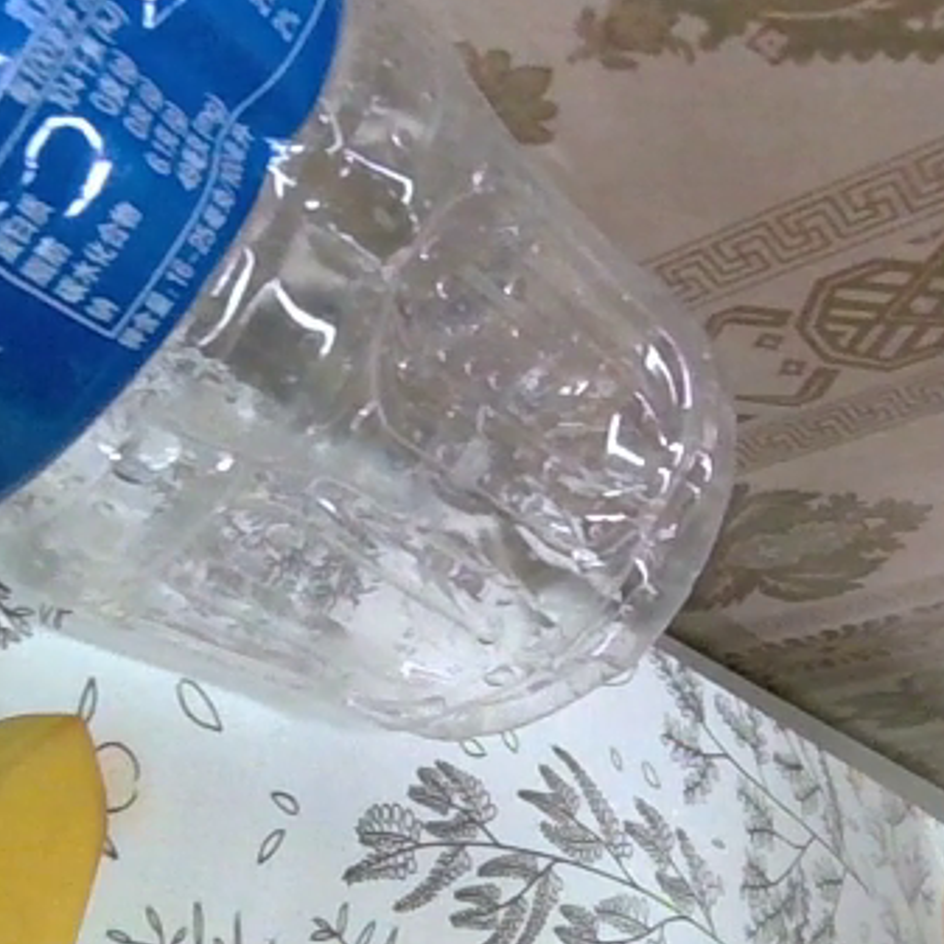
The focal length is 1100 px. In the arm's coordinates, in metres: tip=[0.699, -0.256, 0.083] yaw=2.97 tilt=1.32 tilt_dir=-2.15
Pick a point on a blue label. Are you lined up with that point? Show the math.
Blue label: at (68, 49)
Spot straight below the gripper: (137, 848)
Gap right in the image ≈ -0.061 m
Gap up in the image ≈ 0.027 m
Image right, in the arm's axes = (cos(yaw), sin(yaw)) = (cos(2.97), sin(2.97)) = (-0.985, 0.171)
Image up, in the arm's axes = (-sin(yaw), cos(yaw)) = (-0.171, -0.985)
Move = gap right × image right + gap up × image up = -0.061 × (-0.985, 0.171) + 0.027 × (-0.171, -0.985) = (0.055, -0.037) m
Target = tip + move = (0.699, -0.256) + (0.055, -0.037) = (0.754, -0.293) m
Length of the move = √(0.055² + (-0.037)²) = 0.066 m
Lined up (within 0.02 m)? 0.066 ≥ 0.02, so no
